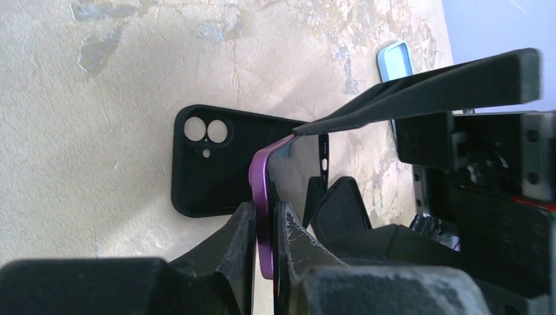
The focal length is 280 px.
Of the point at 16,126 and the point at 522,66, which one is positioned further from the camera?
the point at 16,126

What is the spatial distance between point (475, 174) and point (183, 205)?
180mm

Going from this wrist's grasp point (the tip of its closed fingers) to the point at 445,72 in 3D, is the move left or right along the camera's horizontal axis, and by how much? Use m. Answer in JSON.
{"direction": "right", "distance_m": 0.086}

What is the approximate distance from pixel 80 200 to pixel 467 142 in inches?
8.61

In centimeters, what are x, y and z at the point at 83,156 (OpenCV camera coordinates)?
(-10.8, -0.2, 15.2)

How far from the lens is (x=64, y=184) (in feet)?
0.480

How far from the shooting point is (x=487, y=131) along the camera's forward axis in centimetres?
15.0

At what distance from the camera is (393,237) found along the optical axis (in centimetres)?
19.6

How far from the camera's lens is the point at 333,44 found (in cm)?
29.7

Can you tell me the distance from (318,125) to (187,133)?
8.9cm

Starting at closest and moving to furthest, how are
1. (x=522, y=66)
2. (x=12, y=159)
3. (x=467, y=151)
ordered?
(x=522, y=66)
(x=12, y=159)
(x=467, y=151)

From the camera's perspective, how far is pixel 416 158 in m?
0.190

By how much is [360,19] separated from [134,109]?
279 millimetres

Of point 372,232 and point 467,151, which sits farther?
point 372,232

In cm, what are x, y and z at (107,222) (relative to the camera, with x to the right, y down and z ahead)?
(-10.0, 3.5, 16.0)

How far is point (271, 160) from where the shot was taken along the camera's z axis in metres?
0.142

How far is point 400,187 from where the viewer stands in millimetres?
409

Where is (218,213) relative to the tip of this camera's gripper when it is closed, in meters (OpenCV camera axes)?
(-0.038, 0.013, 0.055)

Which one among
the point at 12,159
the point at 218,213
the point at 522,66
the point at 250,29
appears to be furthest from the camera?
the point at 250,29

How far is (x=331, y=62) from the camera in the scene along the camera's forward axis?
295 mm

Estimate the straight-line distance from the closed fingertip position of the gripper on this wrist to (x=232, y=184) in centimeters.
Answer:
7.1

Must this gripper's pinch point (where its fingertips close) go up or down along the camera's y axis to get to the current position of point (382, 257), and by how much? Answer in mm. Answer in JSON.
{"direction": "down", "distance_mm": 35}

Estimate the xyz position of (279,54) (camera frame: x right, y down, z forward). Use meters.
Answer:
(-0.002, -0.092, 0.246)

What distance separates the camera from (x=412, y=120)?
187mm

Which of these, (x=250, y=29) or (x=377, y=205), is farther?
(x=377, y=205)

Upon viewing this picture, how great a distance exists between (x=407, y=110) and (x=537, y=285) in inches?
3.99

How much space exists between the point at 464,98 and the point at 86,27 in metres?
0.197
